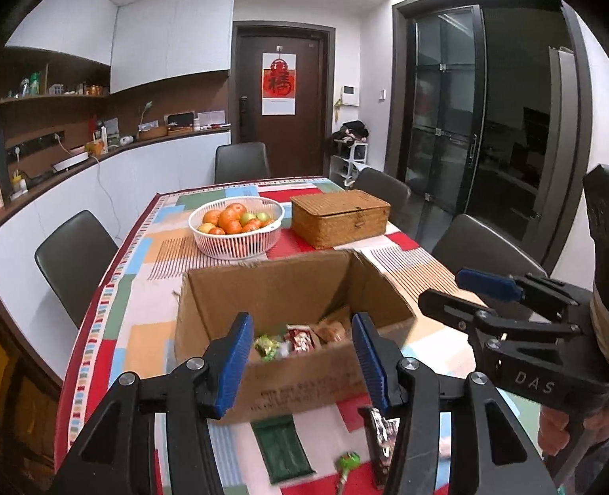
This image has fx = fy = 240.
What is the distance between the green lollipop seen at (347, 462) and the shut wicker box seen at (339, 216), measured point to point? Tell me briefly.
About 50.1 cm apart.

what is distance of the green lollipop seen at (347, 462) to the camera
Tell me briefly.
It's 18.5 cm away.

Checking: how far is pixel (449, 171) from my camera right now? Tell me briefly.
Somewhere near 135.9 cm.

